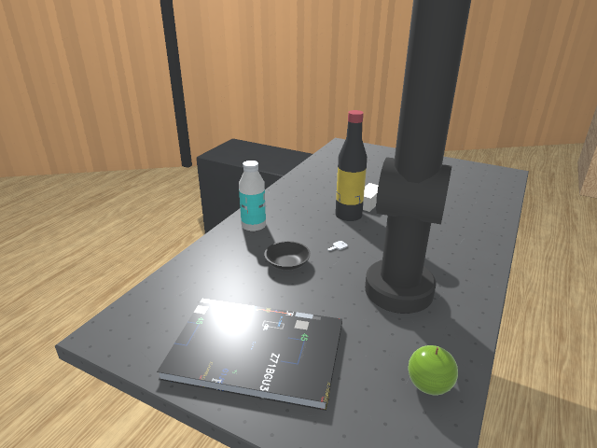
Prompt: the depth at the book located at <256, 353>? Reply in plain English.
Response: About 626 millimeters.

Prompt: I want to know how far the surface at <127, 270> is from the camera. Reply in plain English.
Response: 2251 millimeters from the camera.

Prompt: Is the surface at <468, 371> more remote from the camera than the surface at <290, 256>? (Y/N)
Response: N.

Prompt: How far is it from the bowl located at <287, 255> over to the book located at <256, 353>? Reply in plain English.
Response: They're about 263 millimeters apart.

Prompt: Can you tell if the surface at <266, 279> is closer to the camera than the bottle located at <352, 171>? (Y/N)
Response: Y.

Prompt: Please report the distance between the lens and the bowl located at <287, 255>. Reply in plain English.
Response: It's roughly 857 millimeters from the lens.

